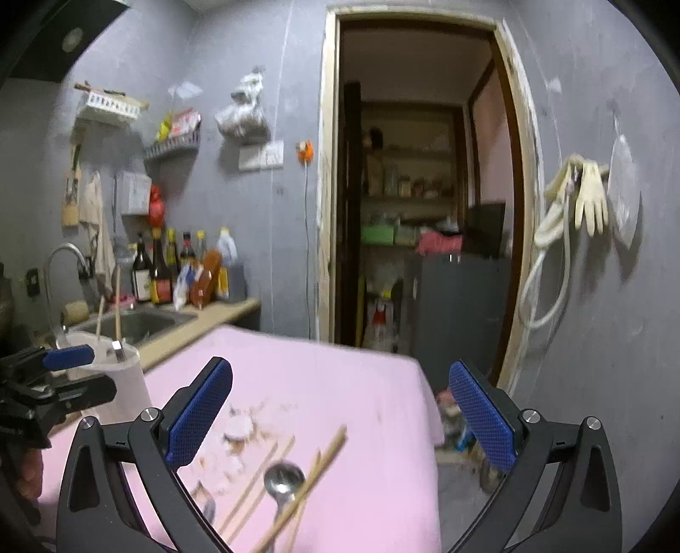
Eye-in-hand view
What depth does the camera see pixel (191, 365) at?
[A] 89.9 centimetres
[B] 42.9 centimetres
B
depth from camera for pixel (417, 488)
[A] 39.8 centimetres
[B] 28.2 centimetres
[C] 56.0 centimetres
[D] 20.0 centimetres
D
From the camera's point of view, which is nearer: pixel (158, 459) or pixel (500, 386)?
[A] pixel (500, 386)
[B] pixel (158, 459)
B
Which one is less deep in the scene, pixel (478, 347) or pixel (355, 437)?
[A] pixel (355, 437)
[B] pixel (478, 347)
A
